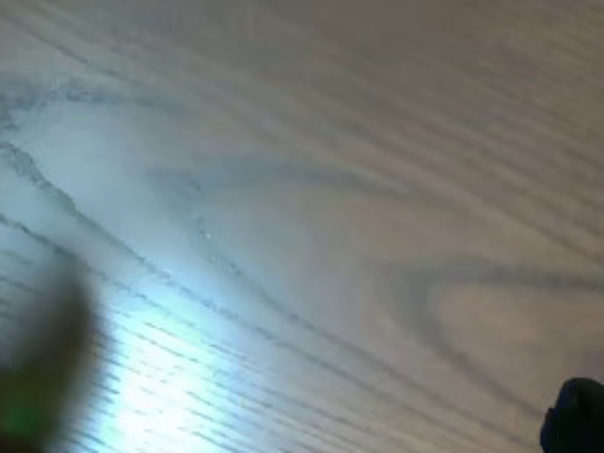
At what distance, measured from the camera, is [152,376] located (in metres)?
0.363

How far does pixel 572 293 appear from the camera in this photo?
0.373m

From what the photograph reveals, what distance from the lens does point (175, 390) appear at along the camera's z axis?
36.6cm

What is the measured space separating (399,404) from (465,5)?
0.184 m

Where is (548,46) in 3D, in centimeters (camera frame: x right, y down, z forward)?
(10.2, -7.6, 33.8)

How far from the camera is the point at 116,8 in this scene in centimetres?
31.0

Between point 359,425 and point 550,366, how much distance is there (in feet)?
0.299

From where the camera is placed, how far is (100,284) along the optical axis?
0.346 meters

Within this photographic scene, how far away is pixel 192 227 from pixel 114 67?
0.260ft

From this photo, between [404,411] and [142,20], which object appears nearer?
[142,20]

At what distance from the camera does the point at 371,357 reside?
37.2 cm

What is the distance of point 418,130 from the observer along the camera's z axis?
342 mm

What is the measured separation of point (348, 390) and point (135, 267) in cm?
11.5

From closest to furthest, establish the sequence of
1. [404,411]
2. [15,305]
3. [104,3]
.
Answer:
[104,3]
[15,305]
[404,411]

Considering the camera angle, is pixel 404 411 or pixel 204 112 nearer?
pixel 204 112

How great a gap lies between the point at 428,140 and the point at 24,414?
227mm

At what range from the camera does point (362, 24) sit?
12.80 inches

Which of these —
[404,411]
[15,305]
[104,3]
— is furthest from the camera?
[404,411]

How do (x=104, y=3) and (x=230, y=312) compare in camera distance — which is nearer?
(x=104, y=3)

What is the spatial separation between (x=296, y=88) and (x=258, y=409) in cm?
15.3

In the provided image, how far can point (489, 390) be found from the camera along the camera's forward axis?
1.257 ft

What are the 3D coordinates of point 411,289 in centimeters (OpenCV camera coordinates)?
(4.7, 2.7, 36.4)

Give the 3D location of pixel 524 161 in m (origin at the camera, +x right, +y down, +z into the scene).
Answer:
(0.094, -0.029, 0.352)
